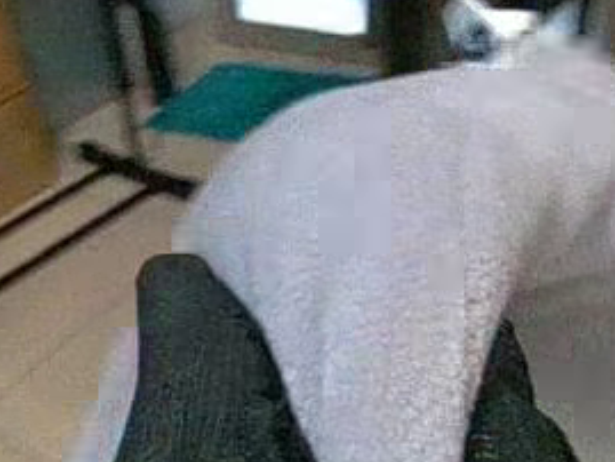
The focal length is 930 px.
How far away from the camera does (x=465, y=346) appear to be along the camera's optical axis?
68 millimetres

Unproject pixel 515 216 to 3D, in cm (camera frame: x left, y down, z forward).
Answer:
(-1.8, -0.1, 8.2)

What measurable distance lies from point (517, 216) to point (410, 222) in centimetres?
1.4

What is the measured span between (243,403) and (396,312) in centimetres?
1.3

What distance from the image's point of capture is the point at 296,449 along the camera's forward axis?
0.209 feet

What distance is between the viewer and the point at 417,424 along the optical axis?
64 millimetres

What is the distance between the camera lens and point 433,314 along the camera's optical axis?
0.069 metres

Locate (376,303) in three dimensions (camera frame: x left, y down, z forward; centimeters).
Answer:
(-0.5, 0.5, 6.9)

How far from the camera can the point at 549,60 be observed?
0.362 ft

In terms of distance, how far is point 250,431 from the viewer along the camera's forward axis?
0.214 ft

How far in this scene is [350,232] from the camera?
2.88 inches

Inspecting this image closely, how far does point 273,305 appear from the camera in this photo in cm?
7.2

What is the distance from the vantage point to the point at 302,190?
7.9cm

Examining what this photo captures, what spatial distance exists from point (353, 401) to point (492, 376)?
11 mm

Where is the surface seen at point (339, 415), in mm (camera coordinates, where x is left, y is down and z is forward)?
(-2, 13, 64)

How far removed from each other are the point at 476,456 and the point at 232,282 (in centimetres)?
2.6
